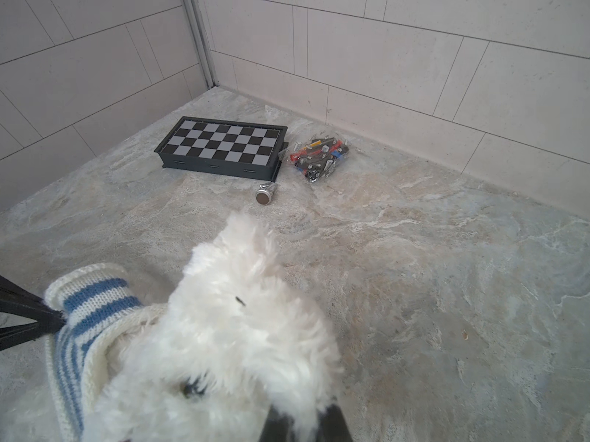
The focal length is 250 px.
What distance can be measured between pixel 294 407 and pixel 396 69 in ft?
1.850

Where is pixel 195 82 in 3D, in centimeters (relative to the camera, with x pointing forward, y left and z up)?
(77.5, 29.7, 38.3)

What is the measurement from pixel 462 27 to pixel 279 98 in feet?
1.389

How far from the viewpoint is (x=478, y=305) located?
0.336m

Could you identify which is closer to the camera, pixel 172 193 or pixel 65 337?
pixel 65 337

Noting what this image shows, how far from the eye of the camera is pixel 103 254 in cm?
41.3

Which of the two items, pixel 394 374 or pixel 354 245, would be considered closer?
pixel 394 374

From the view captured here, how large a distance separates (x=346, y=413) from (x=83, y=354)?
0.257 m

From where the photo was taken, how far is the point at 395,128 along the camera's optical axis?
55.5 cm

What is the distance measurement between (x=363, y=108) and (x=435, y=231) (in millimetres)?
311

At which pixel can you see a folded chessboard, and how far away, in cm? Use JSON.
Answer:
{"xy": [222, 147], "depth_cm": 51.6}

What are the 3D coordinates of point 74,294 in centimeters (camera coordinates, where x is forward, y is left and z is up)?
(20.7, 18.3, -5.8)

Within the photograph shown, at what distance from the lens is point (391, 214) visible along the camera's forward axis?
0.442 metres

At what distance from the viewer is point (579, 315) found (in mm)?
323

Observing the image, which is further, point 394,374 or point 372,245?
point 372,245

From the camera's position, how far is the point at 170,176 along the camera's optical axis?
1.726 ft

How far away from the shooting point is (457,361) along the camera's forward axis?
294 millimetres

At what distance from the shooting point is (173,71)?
28.26 inches
